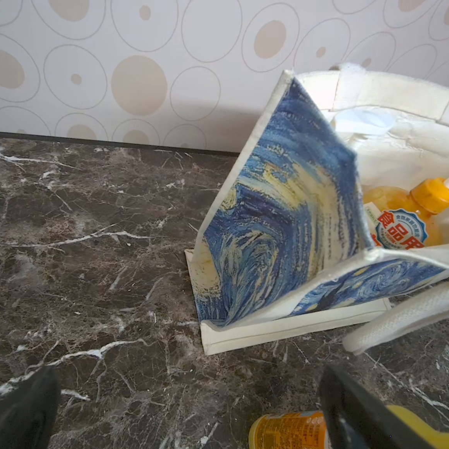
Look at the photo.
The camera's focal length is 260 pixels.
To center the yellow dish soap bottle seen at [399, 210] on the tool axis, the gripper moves 0.241 metres right and 0.025 metres down.
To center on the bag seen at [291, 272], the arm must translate right.
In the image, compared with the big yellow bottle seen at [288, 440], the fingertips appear higher.
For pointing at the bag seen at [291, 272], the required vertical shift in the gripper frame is down.
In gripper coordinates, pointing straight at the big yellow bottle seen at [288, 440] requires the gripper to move down.
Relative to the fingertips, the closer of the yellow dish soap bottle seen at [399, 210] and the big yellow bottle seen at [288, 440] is the big yellow bottle.
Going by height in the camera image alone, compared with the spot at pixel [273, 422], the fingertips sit higher.
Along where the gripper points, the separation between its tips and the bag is 0.105 metres.
